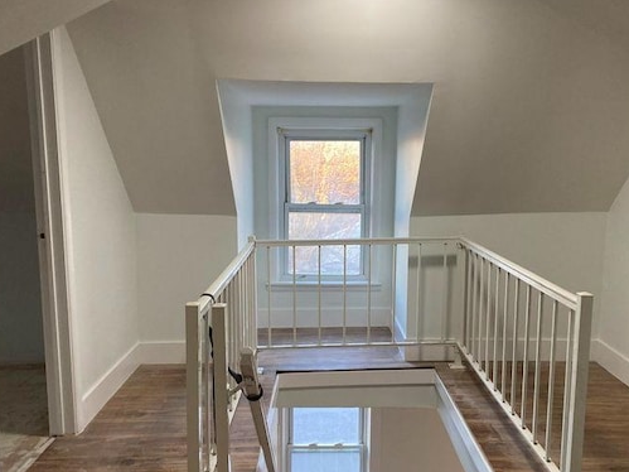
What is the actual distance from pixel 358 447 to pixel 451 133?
9.46 feet

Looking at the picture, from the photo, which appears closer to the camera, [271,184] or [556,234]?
[556,234]

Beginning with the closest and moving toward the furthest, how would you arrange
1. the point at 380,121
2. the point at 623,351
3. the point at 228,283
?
the point at 228,283
the point at 623,351
the point at 380,121

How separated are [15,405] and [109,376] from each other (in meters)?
0.52

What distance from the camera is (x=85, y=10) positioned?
5.18ft

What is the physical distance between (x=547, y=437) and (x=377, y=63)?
6.31 feet

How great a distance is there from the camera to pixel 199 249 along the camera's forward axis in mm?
3619

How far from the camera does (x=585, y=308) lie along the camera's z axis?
5.76 feet

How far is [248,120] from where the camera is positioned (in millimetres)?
4165

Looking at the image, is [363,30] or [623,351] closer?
[363,30]

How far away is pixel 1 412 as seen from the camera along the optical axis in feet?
9.86

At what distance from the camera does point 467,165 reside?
3285 mm

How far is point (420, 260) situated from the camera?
11.3 feet

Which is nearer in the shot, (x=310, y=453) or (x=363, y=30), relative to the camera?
(x=363, y=30)

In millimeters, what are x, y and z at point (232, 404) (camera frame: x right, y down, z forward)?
(-405, 836, 2720)

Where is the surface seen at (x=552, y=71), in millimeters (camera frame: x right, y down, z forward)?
(1227, -846, 2796)

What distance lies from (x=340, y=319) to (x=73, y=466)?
7.89 ft

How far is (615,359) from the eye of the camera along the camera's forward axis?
11.0 feet

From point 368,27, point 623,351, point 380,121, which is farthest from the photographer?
point 380,121

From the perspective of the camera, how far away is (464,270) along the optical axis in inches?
138

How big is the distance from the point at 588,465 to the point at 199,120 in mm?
2561

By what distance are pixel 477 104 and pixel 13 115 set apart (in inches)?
99.1

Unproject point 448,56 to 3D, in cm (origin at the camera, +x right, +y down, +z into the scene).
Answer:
(68, -90, 277)
